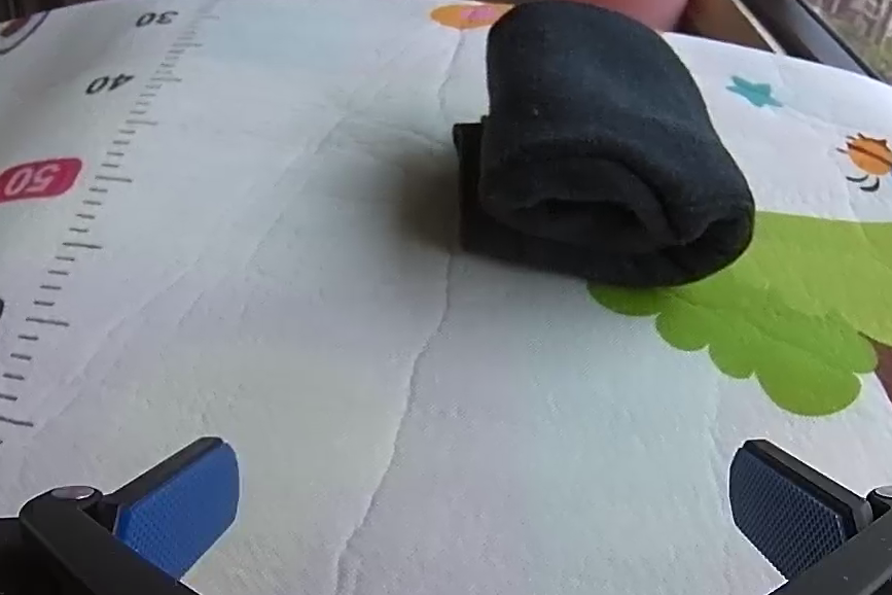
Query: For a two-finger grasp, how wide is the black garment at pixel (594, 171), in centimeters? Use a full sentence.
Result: The true width of the black garment at pixel (594, 171) is 11.3 cm.
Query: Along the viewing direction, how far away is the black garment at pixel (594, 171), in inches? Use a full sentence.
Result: Relative to the camera, the black garment at pixel (594, 171) sits at a depth of 11.8 in.
